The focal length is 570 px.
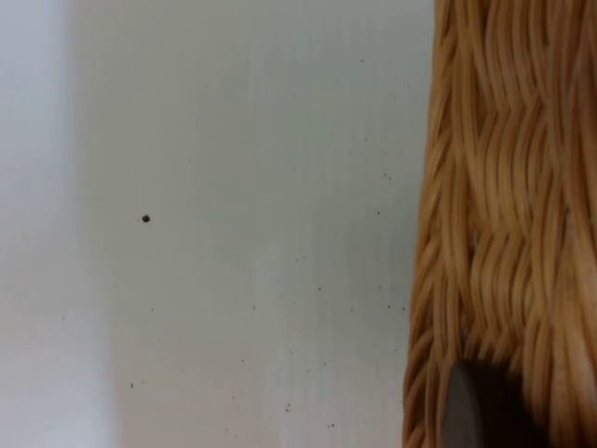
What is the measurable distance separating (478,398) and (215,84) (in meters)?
0.14

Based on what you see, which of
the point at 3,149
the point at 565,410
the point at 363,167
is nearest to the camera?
the point at 565,410

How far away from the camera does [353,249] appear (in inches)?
8.36

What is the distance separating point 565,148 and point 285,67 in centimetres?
12.3

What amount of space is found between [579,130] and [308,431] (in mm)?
146

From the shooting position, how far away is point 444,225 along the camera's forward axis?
5.74 inches

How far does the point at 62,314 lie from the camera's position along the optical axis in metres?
0.17

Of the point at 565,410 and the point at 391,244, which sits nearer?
the point at 565,410

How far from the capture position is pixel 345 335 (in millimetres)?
212

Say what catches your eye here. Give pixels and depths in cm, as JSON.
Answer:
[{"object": "wicker wall", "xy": [504, 187], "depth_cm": 12.4}]

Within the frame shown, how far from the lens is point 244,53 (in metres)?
0.20

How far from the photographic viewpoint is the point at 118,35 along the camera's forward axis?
0.18 meters

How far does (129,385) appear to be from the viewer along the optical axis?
0.18 meters

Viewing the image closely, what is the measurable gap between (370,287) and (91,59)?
0.12 m

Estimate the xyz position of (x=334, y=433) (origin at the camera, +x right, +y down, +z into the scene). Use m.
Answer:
(0.012, 0.073, 0.209)

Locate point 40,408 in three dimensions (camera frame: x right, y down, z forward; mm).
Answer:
(-76, 51, 169)

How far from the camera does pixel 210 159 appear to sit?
0.19 m

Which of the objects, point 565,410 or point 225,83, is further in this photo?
point 225,83
